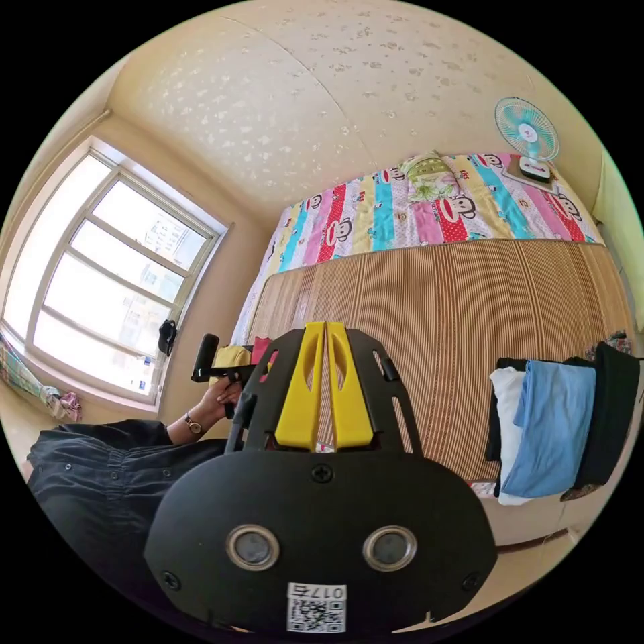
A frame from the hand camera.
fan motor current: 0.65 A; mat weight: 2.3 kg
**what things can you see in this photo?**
there's a bed with a striped mat and a colorful cartoon sheet, a fan, a window, some folded clothes, a person in dark clothes and a black and yellow gripper.

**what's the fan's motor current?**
the fan's motor current is given as 0.65 A.

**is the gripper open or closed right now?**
it looks closed, with its two fingers together or nearly so.

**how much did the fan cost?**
can't tell that from a photo.

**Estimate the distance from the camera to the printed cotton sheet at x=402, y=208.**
99.3 cm

